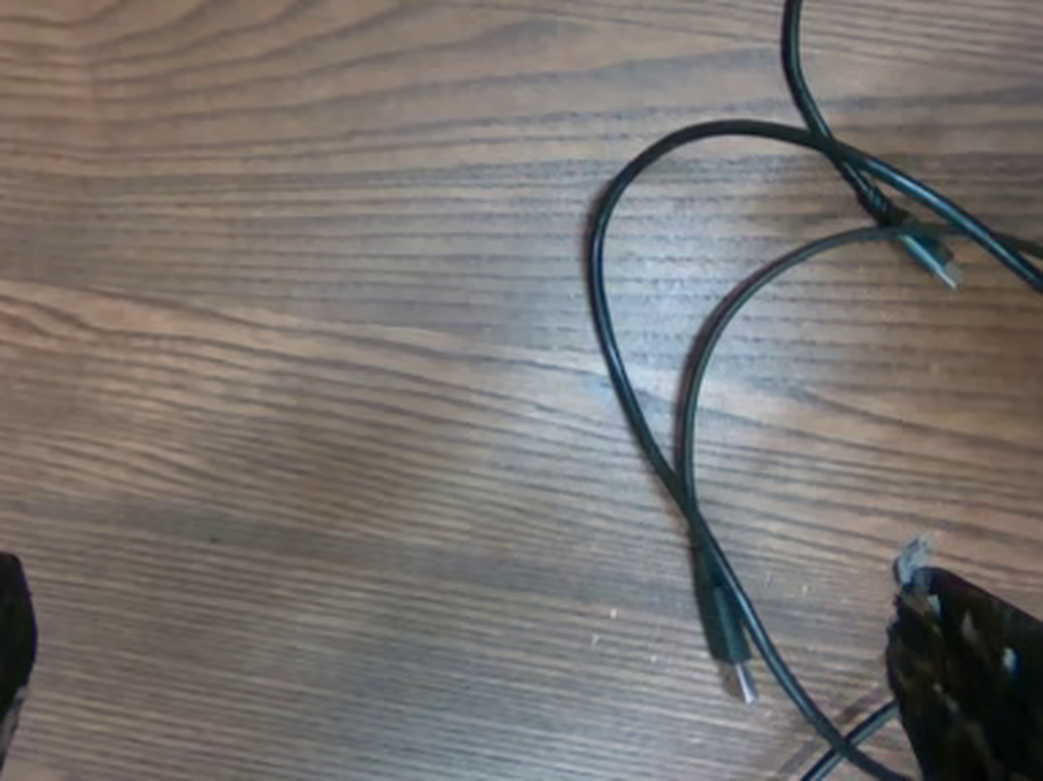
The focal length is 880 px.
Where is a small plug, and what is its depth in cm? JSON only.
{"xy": [725, 633], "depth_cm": 29.1}
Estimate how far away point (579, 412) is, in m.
0.303
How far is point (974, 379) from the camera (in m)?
0.302
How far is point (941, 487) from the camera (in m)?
0.297
